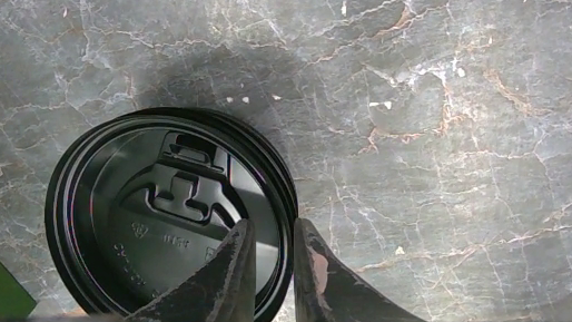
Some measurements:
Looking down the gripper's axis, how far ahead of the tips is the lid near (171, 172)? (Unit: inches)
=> Looks like 1.2 in.
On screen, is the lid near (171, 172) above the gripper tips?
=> Yes.
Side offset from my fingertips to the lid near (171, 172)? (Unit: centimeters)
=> Probably 3.6 cm left.
